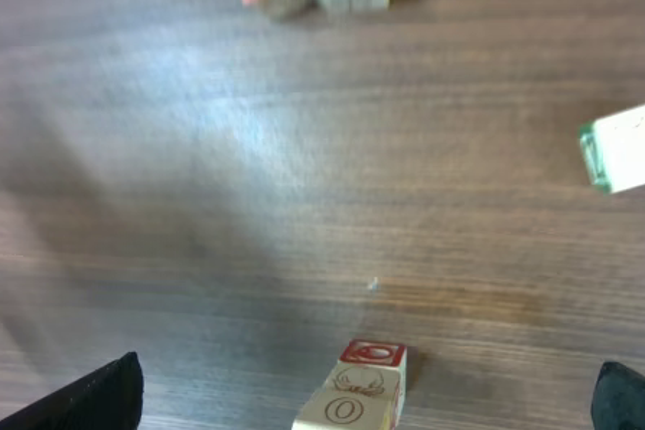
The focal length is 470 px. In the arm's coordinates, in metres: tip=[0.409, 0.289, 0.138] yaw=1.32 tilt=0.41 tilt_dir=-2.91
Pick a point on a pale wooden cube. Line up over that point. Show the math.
Pale wooden cube: at (341, 427)
Spot straight below the gripper: (425, 261)
Error right in the image: about -0.021 m
Error up in the image: about -0.046 m
Image right, in the arm's axes = (cos(yaw), sin(yaw)) = (cos(1.32), sin(1.32)) = (0.248, 0.969)
Image up, in the arm's axes = (-sin(yaw), cos(yaw)) = (-0.969, 0.248)
Move = error right * image right + error up * image up = -0.021 * (0.248, 0.969) + (-0.046) * (-0.969, 0.248) = (0.039, -0.032) m
Goal = tip + move = (0.409, 0.289) + (0.039, -0.032) = (0.448, 0.257) m
Length of the move = sqrt(0.039^2 + (-0.032)^2) = 0.050 m
Lined up already (within 0.02 m)? 0.050 >= 0.02, so no
